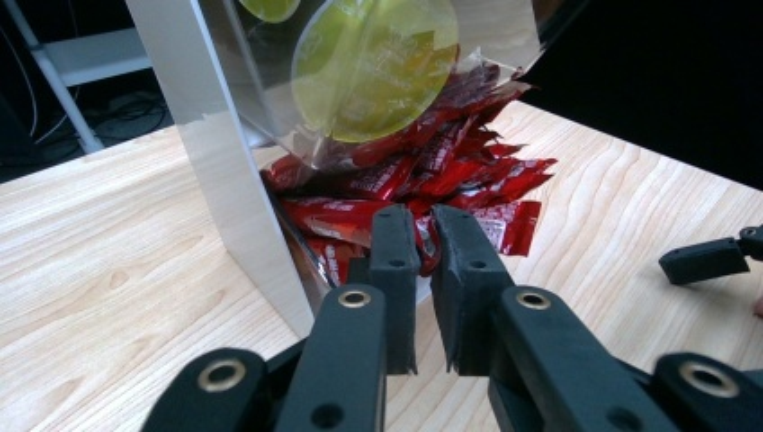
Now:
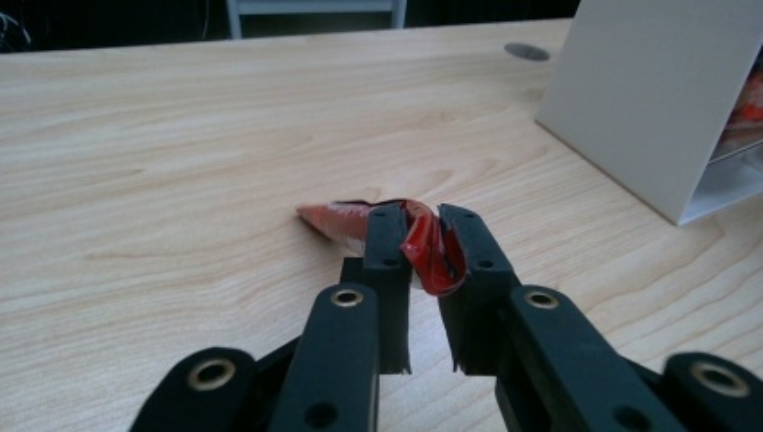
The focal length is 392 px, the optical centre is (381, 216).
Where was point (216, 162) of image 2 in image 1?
out of view
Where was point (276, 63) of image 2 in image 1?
out of view
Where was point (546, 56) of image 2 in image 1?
hidden
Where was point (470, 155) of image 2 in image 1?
[121, 339]
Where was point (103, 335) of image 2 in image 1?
out of view
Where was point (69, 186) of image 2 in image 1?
out of view
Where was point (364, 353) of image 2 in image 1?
on the gripper
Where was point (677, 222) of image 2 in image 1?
hidden
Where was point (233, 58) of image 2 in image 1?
out of view
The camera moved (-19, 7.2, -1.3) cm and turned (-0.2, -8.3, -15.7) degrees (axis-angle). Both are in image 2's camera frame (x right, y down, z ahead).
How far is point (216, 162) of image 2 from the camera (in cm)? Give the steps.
Match in image 1: out of view, so can't triangulate
Depth by eye ≈ 22.5 cm
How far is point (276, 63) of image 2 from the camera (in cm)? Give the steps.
Match in image 1: out of view, so can't triangulate
Depth by eye ≈ 32.8 cm
